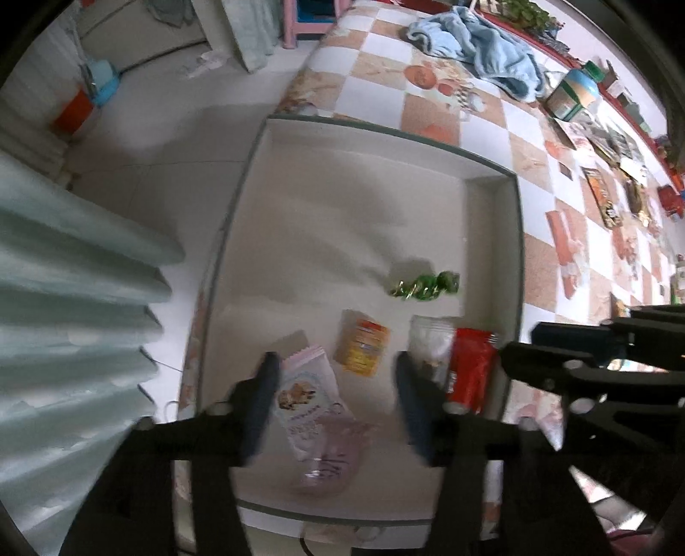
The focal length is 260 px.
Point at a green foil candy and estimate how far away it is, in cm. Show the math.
Position in the image: (426, 285)
Edges: (422, 274), (427, 301)
Apparent span = sqrt((427 - 422)^2 + (301 - 274)^2) = 27 px
True span ≈ 1.9 cm
Depth = focal length * true span / apparent span = 260 * 1.9 / 27 = 18.3 cm
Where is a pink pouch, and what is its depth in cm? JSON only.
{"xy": [308, 394], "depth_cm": 15.9}
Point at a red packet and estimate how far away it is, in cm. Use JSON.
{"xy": [469, 368], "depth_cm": 16.9}
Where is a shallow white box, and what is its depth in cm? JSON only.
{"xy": [492, 171], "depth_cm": 17.6}
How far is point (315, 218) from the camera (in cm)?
19.1
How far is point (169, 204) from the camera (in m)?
0.81
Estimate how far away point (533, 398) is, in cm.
18.1
